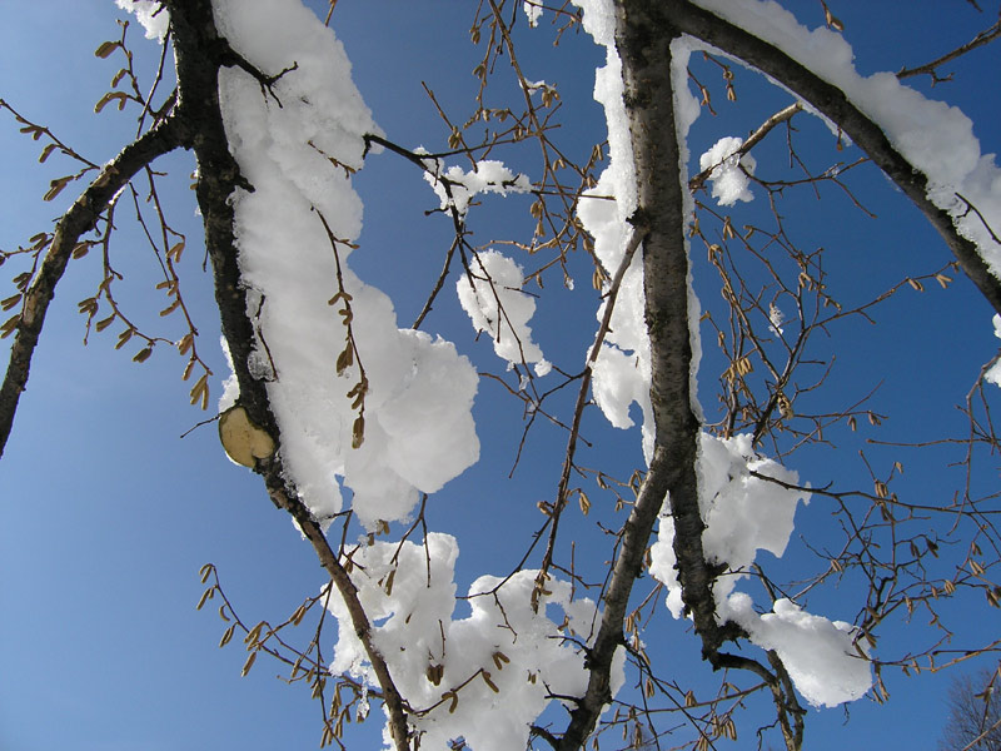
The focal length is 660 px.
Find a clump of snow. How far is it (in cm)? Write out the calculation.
Location: (738, 543)
Edges: (701, 436), (836, 704)
Apparent span = sqrt((836 - 701)^2 + (704 - 436)^2) = 300 px
True span: about 33.0 cm
Depth = focal length * true span / apparent span = 660 * 33.0 / 300 = 72.6 cm
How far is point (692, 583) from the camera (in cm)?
70.9
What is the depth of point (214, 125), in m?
0.453
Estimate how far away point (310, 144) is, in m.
0.449
